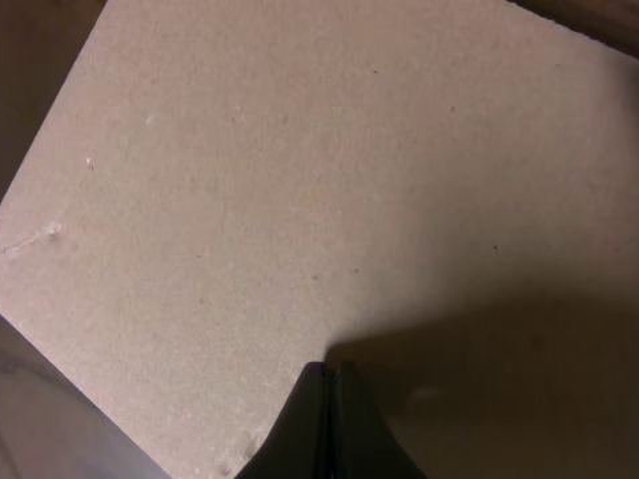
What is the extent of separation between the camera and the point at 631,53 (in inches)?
6.62

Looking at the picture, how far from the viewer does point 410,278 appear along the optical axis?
86 mm

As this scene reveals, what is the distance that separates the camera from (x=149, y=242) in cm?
10.3

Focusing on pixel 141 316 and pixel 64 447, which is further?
pixel 64 447

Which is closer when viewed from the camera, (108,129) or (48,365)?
(108,129)

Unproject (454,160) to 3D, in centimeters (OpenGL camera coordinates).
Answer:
(2.6, 1.6, -8.4)

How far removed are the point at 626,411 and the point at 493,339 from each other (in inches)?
0.99

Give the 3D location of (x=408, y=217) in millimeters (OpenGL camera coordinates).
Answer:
(18, 4, -86)

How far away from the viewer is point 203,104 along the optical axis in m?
0.101

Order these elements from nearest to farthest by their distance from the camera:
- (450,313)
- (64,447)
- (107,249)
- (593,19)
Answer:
1. (450,313)
2. (107,249)
3. (593,19)
4. (64,447)

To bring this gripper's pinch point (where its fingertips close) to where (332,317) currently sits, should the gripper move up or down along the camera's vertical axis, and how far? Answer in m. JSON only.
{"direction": "up", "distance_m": 0.018}

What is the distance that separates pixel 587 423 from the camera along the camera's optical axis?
7.6cm

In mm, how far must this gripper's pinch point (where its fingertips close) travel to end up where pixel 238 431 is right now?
21

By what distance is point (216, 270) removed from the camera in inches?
3.85

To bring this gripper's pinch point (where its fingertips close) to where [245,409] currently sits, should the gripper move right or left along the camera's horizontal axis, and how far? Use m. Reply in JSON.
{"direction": "left", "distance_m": 0.018}

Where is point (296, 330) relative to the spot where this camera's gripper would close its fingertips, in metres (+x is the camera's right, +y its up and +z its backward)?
(-0.007, 0.015, 0.003)

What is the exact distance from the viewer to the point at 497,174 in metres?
0.082

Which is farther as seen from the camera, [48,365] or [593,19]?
[48,365]

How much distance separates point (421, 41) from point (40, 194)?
4.03 inches

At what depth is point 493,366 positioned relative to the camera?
8.1cm

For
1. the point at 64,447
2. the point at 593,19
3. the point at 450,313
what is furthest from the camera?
the point at 64,447

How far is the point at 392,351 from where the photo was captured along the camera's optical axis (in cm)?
8.6

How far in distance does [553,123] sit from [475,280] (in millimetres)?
33

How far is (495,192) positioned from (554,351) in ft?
0.103

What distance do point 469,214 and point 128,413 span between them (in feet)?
0.295

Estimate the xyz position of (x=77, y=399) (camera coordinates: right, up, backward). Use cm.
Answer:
(-13.3, -8.9, -24.0)

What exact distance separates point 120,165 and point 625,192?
109 millimetres
